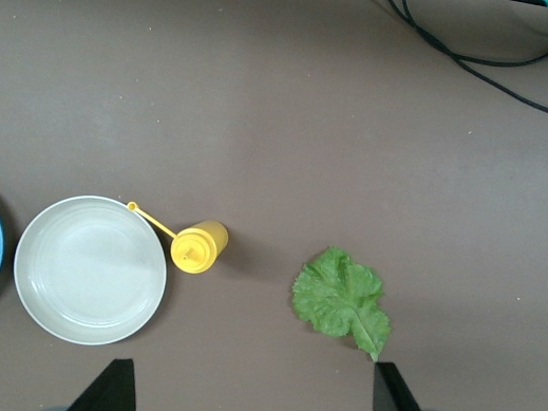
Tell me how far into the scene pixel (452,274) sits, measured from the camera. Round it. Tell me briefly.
The photo places pixel (452,274) at a depth of 0.57 meters.
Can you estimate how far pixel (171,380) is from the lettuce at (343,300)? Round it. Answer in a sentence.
The vector from the lettuce at (343,300) to pixel (171,380) has a length of 0.27 meters.
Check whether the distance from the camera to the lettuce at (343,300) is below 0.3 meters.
Nope
